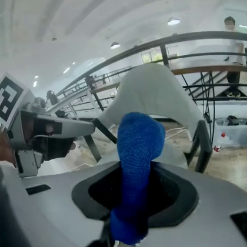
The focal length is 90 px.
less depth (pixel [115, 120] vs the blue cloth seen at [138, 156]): blue cloth seen at [138, 156]
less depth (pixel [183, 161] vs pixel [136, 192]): pixel [136, 192]
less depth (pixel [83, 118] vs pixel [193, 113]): pixel [193, 113]
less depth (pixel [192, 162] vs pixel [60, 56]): pixel [192, 162]
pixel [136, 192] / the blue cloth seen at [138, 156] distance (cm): 3.9
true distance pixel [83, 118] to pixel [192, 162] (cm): 247.9
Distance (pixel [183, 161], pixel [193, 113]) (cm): 19.8
